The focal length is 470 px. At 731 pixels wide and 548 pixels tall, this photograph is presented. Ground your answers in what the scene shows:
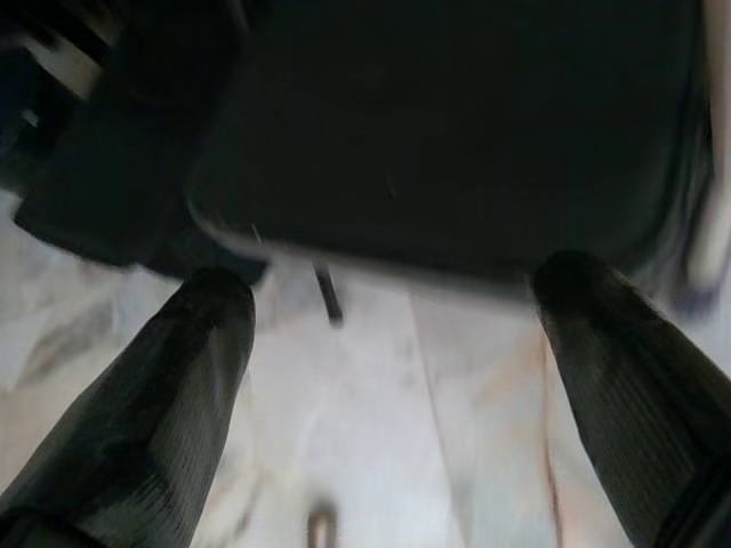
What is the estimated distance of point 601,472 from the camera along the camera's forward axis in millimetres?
76

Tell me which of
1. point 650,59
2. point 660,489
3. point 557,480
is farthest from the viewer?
point 557,480

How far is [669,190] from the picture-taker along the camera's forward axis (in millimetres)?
252

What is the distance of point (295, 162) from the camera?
0.354m

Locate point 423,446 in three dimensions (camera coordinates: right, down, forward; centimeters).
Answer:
(7.1, 25.1, 67.3)

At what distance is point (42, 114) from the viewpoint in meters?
0.868

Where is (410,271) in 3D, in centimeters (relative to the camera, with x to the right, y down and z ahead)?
(2.4, -0.1, 29.9)

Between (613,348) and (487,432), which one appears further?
(487,432)

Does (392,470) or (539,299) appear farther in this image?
(392,470)

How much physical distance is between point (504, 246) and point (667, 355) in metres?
0.211

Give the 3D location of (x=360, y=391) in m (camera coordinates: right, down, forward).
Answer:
(-0.021, 0.186, 0.737)

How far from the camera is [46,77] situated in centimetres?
88.2

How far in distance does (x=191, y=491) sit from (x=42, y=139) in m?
1.042

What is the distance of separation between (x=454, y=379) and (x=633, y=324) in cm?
63.2

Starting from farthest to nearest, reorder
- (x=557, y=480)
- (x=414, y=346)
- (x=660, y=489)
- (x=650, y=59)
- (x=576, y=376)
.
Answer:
(x=414, y=346), (x=557, y=480), (x=650, y=59), (x=576, y=376), (x=660, y=489)

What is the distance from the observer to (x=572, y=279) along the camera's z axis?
0.091 meters

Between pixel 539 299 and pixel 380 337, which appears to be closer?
pixel 539 299

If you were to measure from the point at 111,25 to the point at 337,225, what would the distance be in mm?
885

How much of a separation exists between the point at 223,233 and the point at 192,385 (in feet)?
1.051

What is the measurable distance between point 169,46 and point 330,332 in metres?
0.573

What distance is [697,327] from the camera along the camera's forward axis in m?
0.579

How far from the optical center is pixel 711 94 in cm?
27.6

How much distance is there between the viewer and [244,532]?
2.474ft
